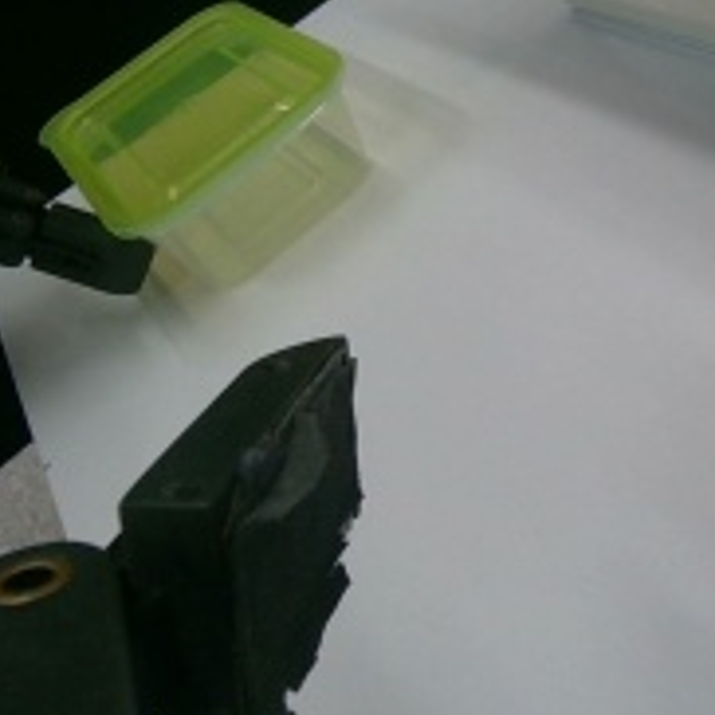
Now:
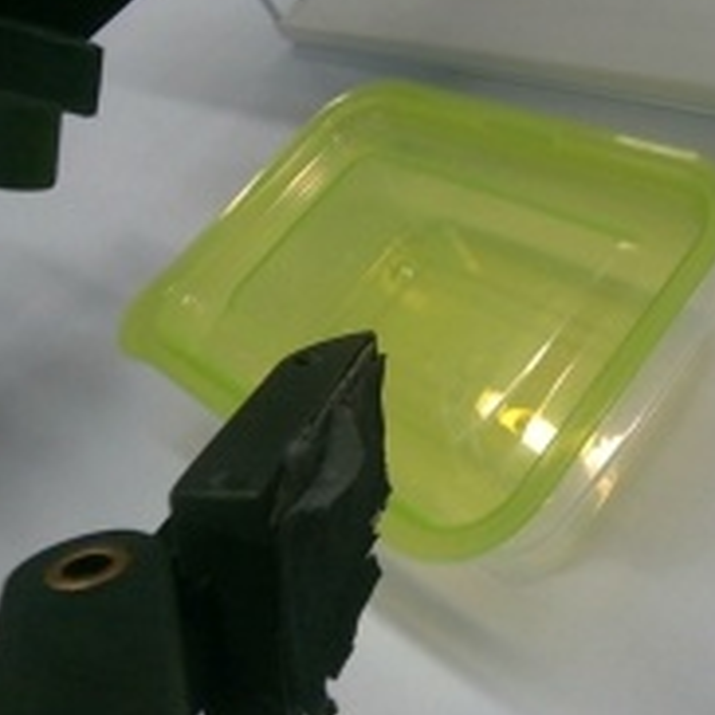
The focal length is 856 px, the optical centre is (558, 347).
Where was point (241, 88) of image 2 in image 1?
[515, 47]
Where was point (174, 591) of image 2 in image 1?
on the gripper
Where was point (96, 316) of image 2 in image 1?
[343, 259]
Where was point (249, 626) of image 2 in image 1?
on the gripper
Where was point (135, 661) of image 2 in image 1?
on the gripper
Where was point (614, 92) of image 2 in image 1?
out of view
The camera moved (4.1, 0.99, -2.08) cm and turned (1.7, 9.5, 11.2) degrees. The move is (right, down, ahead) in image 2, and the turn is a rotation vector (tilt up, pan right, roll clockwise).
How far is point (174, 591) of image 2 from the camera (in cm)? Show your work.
Match in image 1: it moves with the camera, so can't triangulate
Depth by eye ≈ 6.6 cm
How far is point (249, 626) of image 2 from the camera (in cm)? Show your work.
Match in image 1: it moves with the camera, so can't triangulate
Depth by eye ≈ 7.1 cm
